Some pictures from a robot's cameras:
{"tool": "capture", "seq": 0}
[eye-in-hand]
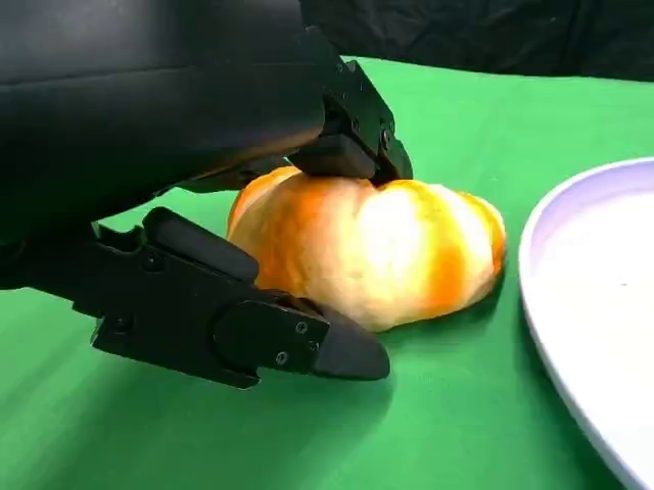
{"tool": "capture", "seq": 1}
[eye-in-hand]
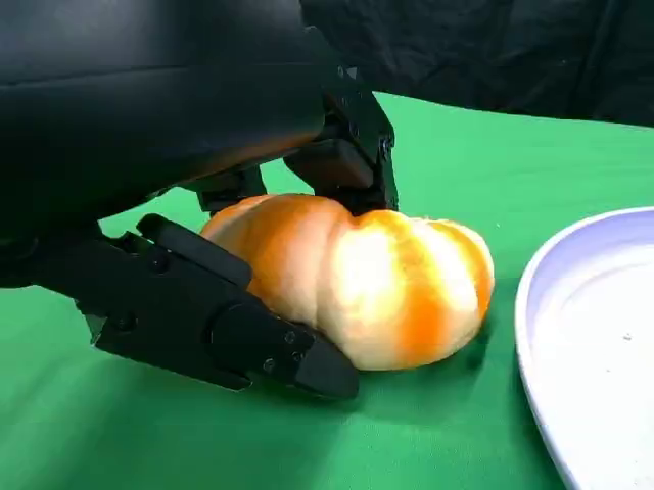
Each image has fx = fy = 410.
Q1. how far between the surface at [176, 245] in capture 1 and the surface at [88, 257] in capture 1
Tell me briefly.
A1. Somewhere around 17 millimetres.

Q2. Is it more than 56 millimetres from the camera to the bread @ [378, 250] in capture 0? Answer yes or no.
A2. Yes

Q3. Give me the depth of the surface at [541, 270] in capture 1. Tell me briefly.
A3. Somewhere near 141 millimetres.

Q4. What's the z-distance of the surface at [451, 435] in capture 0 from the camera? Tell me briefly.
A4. 109 millimetres, roughly.

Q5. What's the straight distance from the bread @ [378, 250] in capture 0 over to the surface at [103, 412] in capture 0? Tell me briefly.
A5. Roughly 97 millimetres in a straight line.

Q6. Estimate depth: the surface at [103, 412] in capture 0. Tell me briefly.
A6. Roughly 122 millimetres from the viewpoint.

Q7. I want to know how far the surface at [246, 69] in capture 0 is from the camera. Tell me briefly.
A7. Around 72 millimetres.

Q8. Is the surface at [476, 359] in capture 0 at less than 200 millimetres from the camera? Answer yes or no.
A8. Yes

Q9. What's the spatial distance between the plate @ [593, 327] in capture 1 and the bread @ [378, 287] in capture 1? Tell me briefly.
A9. I'd say 88 millimetres.

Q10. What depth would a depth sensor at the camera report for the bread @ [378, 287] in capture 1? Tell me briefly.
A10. 109 millimetres or so.

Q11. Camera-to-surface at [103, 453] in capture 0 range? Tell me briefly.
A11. 112 millimetres, roughly.

